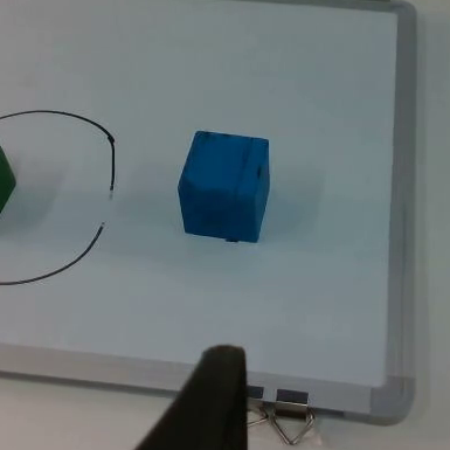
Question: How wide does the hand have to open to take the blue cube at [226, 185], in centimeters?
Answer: I'd put it at 5.9cm.

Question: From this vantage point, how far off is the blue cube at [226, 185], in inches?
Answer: Roughly 17.0in.

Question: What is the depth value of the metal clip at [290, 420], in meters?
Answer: The metal clip at [290, 420] sits about 0.395m away.

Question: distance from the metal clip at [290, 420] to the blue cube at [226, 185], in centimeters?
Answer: 14.1cm or so.

